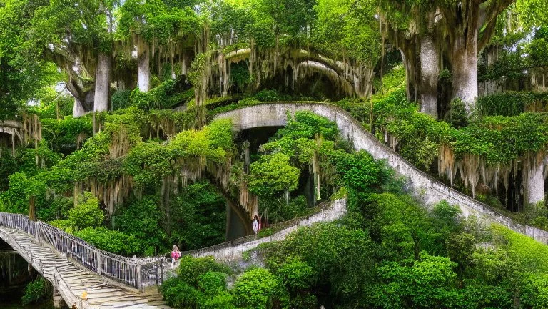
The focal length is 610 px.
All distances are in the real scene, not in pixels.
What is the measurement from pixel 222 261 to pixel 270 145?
661 centimetres

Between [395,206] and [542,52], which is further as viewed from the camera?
[542,52]

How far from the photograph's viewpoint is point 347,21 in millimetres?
36188

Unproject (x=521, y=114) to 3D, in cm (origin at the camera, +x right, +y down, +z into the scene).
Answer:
(1132, -184, 2773)

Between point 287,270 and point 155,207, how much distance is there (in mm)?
10445

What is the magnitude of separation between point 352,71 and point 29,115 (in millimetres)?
18734

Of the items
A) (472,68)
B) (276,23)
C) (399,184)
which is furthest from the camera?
(276,23)

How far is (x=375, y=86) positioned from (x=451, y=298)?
20280 millimetres

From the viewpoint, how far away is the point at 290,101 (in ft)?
97.1

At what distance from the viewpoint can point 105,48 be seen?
37719 millimetres

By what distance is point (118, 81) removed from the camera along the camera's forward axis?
41.2 meters

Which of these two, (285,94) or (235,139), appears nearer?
(235,139)

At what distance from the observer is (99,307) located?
18.3m

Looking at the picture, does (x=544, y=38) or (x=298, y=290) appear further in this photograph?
(x=544, y=38)

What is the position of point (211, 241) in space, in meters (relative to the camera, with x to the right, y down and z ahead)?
(-3.38, 4.69, 32.88)

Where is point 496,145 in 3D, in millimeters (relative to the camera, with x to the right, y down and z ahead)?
(9521, -382, 26031)

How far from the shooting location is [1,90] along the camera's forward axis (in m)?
34.4

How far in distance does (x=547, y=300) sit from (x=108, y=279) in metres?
14.8

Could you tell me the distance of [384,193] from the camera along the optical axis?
25.0m

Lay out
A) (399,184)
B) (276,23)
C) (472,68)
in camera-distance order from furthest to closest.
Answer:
(276,23)
(472,68)
(399,184)

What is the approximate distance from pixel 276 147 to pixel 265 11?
42.8 feet

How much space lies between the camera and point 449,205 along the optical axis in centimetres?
2384

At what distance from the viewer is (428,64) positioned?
3080cm
